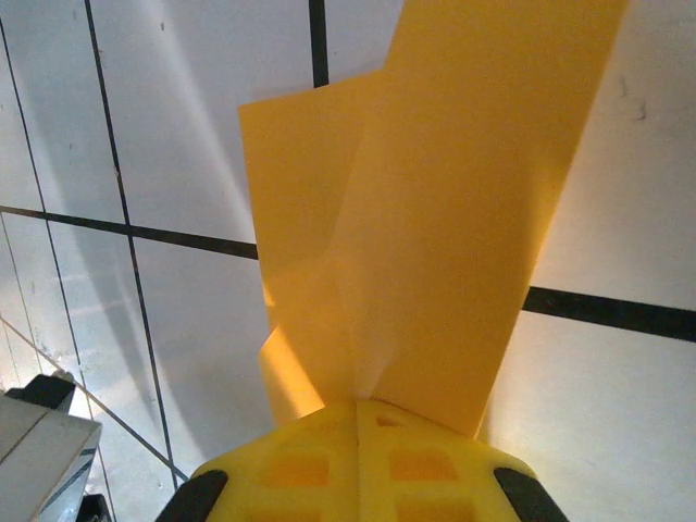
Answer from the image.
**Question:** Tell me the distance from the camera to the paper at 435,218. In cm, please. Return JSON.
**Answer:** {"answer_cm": 6.7}

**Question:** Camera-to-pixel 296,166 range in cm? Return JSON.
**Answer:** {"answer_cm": 8.6}

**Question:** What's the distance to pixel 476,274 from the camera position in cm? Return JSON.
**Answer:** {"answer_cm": 6.6}

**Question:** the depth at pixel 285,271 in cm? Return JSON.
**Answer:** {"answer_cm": 9.6}

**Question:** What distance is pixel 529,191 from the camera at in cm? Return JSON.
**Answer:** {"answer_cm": 5.8}

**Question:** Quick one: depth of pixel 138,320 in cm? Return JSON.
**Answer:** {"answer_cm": 16.5}

